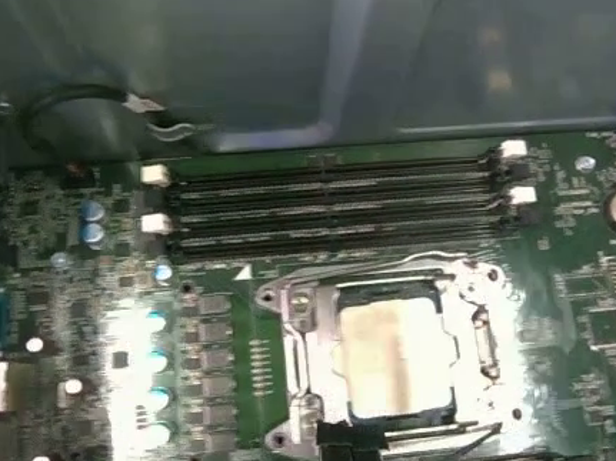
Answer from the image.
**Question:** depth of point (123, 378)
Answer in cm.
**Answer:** 22.2 cm.

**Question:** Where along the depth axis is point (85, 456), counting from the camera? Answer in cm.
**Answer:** 21.1 cm.

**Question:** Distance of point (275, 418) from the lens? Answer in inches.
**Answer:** 8.7 in.

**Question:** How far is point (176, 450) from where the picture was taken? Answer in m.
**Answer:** 0.216 m.

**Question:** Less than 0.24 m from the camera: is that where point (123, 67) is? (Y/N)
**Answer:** Y.

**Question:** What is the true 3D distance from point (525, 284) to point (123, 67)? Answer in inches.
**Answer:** 7.1 in.

